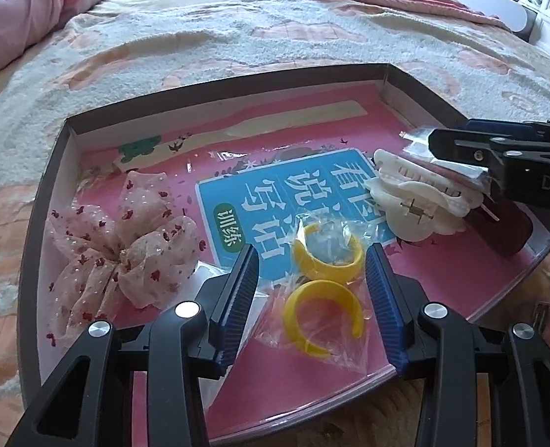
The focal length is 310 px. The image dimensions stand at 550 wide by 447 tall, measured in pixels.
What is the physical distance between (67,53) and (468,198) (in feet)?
1.905

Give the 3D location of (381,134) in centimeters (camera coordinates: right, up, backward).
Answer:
(8.9, 7.4, -23.7)

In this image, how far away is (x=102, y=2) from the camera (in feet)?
2.131

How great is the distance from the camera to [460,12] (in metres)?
0.601

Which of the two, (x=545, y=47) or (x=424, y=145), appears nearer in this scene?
(x=424, y=145)

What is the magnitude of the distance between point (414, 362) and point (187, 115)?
0.230 m

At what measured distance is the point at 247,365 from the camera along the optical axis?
0.411 ft

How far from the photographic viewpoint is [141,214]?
143 mm

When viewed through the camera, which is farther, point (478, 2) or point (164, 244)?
point (478, 2)

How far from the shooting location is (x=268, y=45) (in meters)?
0.354

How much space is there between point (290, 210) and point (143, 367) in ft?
0.418

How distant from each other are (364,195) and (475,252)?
8.4 cm

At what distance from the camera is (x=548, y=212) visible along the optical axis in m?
0.140

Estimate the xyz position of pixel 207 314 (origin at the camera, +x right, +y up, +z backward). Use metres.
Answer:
(-0.020, -0.027, -0.086)

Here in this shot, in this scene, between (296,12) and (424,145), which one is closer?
(424,145)

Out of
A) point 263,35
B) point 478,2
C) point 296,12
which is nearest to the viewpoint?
point 263,35

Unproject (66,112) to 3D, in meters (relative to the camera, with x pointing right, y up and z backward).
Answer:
(-0.240, 0.111, -0.268)

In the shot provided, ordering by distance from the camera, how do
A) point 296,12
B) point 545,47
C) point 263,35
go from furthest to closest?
point 545,47 > point 296,12 > point 263,35

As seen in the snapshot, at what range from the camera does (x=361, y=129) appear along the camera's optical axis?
0.240 meters

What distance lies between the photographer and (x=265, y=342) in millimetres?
132

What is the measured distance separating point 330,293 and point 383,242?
0.171 feet

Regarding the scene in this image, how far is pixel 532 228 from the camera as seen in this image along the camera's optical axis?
14.1cm

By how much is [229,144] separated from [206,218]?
0.071 meters
